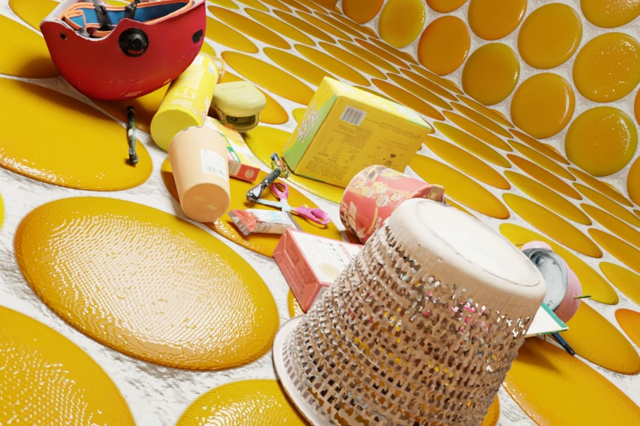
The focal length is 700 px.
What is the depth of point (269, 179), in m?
0.99
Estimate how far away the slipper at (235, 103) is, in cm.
117.5
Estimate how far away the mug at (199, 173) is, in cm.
87.1
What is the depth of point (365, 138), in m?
1.15
